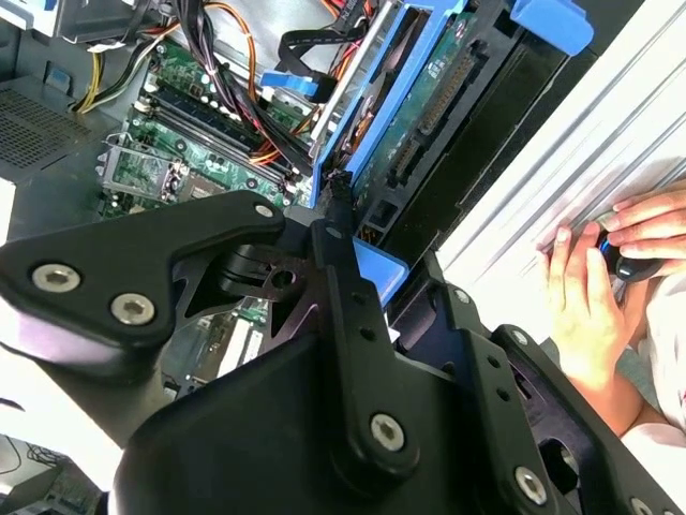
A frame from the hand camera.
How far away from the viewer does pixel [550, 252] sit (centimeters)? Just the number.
47.1
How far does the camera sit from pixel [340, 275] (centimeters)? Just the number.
9.6
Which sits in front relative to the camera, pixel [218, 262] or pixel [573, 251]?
pixel [218, 262]
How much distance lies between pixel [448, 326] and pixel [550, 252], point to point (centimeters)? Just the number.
41.5
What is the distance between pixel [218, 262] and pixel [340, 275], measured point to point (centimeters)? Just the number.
3.0
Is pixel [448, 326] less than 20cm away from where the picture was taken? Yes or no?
yes
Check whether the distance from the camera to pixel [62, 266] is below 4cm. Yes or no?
no
